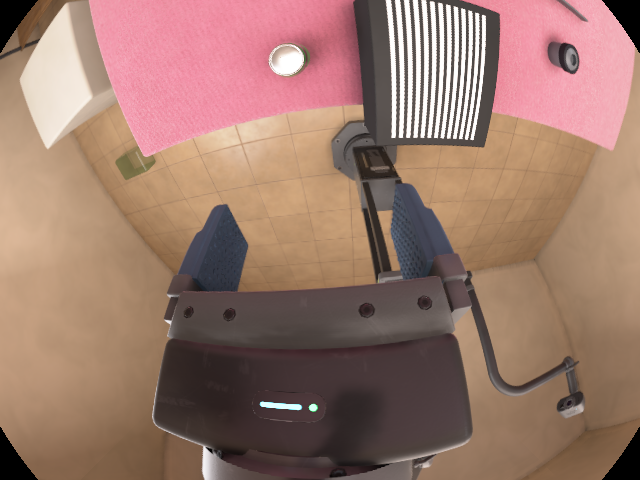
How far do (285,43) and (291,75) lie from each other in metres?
0.051

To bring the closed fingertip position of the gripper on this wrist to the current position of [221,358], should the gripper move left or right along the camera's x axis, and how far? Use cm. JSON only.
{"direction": "left", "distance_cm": 2.5}

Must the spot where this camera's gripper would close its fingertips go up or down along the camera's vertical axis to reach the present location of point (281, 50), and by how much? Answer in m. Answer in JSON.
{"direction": "up", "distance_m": 0.244}

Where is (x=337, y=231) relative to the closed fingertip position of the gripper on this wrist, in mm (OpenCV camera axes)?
(140, -52, 1592)

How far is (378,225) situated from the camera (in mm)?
683

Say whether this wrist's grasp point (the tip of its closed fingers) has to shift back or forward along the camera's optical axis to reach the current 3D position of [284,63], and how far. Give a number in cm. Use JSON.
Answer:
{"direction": "forward", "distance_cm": 10.7}

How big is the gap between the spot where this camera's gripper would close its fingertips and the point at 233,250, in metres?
0.051

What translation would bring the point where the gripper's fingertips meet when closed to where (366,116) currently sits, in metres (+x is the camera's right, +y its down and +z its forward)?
(0.092, -0.220, 0.241)

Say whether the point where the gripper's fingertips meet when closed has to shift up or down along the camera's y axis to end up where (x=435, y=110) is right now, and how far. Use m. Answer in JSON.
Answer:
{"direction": "up", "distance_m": 0.191}

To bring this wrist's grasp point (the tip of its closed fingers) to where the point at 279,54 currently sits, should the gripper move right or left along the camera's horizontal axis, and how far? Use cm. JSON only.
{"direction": "left", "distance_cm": 5.1}

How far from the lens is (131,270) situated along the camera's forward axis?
62.38 inches

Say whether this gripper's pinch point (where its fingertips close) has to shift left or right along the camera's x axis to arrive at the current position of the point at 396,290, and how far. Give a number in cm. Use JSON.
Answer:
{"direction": "right", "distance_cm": 2.8}

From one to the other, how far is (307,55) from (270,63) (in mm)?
54

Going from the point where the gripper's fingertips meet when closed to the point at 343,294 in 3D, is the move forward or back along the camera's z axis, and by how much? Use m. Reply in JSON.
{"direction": "back", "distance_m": 0.065}

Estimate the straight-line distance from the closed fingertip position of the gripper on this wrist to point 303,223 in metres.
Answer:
1.536

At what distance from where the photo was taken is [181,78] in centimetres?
31.3

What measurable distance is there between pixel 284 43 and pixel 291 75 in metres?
0.051

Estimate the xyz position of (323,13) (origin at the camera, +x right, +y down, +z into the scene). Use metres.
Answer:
(0.006, -0.395, 0.245)

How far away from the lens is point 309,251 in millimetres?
1905

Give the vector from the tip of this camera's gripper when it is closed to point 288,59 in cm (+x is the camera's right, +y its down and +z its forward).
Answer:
(-3.9, -23.4, 10.3)
